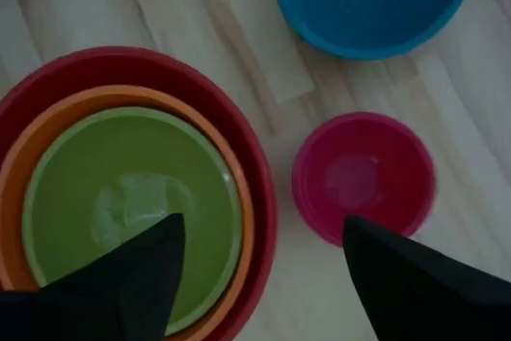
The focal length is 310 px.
Q1. Given that the small magenta bowl located at (365, 176) won't move, must the orange bowl located at (13, 185) go left or right to reach it?
A1. Right.

Q2. In which horizontal direction in the image should the gripper be moved to line up with the lime green bowl located at (130, 204)?
A2. Left.

